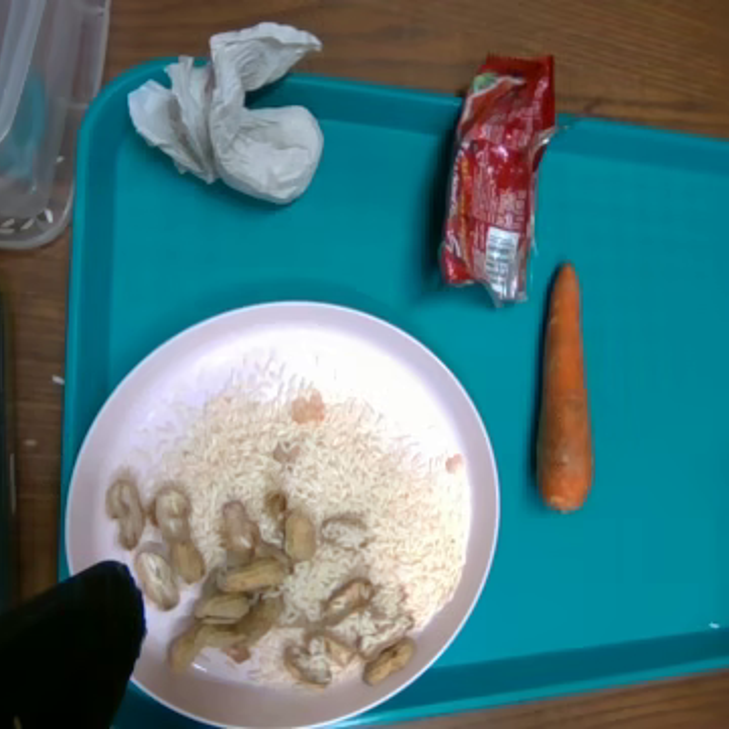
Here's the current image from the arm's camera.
[request] What is the distance between the camera and the tray at 630,580 in inches?
[reply] About 14.3 inches
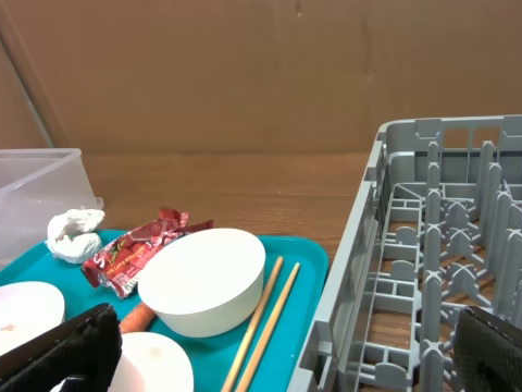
[request] What is the distance between the camera and the bowl at 200,281 in inches?
[reply] About 12.9 inches
